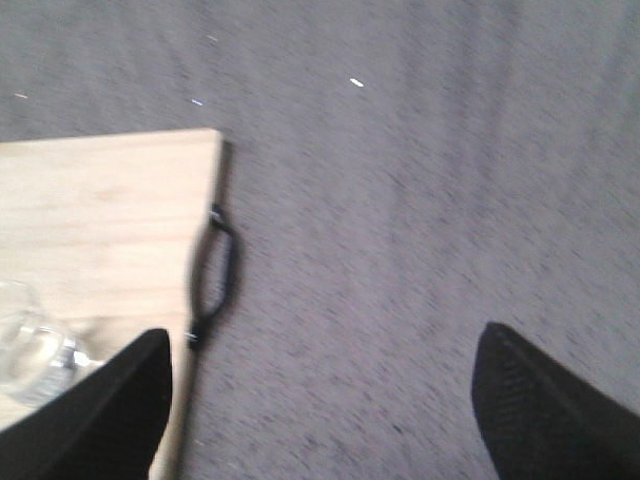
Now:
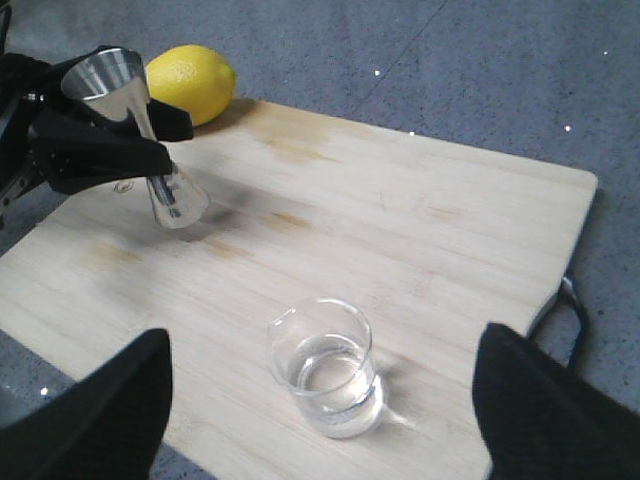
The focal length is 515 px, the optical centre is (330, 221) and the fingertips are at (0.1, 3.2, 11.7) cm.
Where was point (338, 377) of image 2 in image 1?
[38, 355]
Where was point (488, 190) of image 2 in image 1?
[139, 164]
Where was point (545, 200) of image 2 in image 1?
[185, 159]
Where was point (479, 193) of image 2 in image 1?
[132, 169]
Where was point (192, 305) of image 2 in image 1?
out of view
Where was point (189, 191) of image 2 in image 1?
out of view
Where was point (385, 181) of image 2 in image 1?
[48, 186]
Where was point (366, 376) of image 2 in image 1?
[62, 342]
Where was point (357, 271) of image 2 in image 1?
[41, 267]
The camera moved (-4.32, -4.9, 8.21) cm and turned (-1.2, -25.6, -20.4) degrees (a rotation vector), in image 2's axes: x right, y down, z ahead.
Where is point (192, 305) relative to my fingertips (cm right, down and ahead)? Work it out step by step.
Same point in image 1: out of view, so can't triangulate
Depth ≈ 33.6 cm
Right of the camera = (x - centre x) × depth / focal length = (192 - 330) × 33.6 / 515 = -9.0 cm
Down from the camera = (y - centre y) × depth / focal length = (305 - 221) × 33.6 / 515 = 5.5 cm
From the fingertips = (right, down, depth) - fingertips = (-9.0, 5.5, 33.6) - (0.1, 3.2, 11.7) = (-9.1, 2.3, 21.9) cm
If I closed now, would that point be between the fingertips? no
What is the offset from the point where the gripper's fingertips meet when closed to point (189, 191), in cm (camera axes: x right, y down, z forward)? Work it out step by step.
Same point in image 1: out of view, so can't triangulate
Depth ≈ 35.4 cm
Right of the camera = (x - centre x) × depth / focal length = (189 - 330) × 35.4 / 515 = -9.7 cm
Down from the camera = (y - centre y) × depth / focal length = (191 - 221) × 35.4 / 515 = -2.1 cm
From the fingertips = (right, down, depth) - fingertips = (-9.7, -2.1, 35.4) - (0.1, 3.2, 11.7) = (-9.8, -5.3, 23.7) cm
If I closed now, would that point be between the fingertips? no
